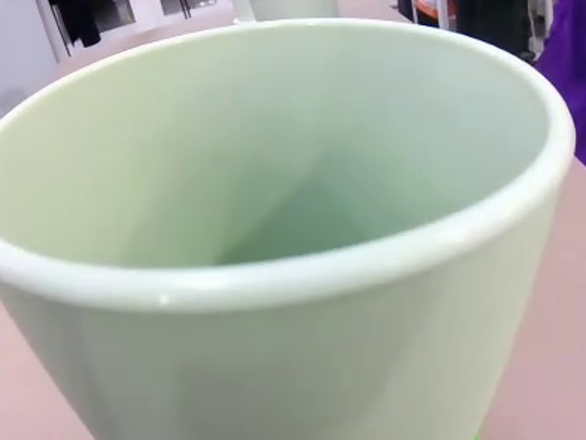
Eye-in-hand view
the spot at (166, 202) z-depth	114 mm.
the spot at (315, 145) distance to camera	115 mm.
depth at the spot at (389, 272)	46 mm.
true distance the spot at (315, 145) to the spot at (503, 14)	2527 mm.
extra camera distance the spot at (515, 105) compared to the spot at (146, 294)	33 mm.
